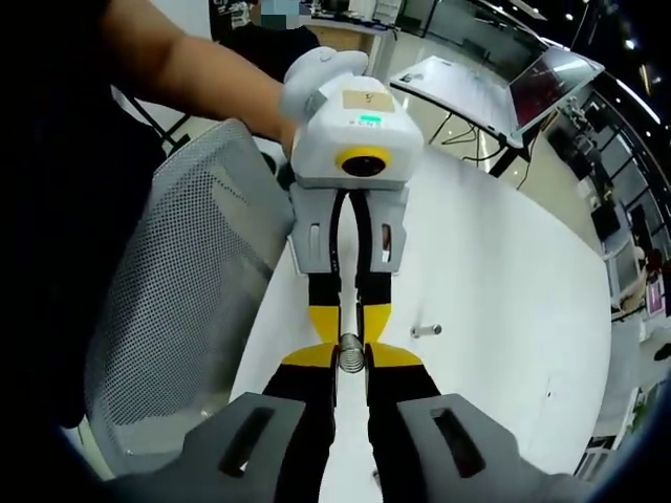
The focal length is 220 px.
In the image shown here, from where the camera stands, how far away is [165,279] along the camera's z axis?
157mm

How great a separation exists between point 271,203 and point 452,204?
31.3 cm

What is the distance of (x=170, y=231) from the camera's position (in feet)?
0.52

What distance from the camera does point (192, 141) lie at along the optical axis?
15.3 centimetres

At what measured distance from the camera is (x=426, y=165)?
408 millimetres

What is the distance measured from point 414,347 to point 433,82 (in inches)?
17.97

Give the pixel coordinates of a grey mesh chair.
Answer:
(179,294)

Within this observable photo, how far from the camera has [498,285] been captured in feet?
1.04

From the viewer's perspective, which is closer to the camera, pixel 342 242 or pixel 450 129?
pixel 342 242

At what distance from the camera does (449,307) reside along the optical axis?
290mm

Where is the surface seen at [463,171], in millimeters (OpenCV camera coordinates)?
(269, -173, 422)

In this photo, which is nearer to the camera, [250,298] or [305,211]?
[305,211]

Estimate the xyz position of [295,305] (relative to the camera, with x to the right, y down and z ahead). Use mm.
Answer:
(-60, 71, 268)

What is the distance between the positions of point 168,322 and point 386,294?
0.675 feet

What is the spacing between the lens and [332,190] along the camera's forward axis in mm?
143

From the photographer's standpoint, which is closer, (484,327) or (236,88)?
(236,88)

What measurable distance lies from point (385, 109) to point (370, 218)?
0.08 metres

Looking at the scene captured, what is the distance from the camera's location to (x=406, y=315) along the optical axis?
0.914 feet
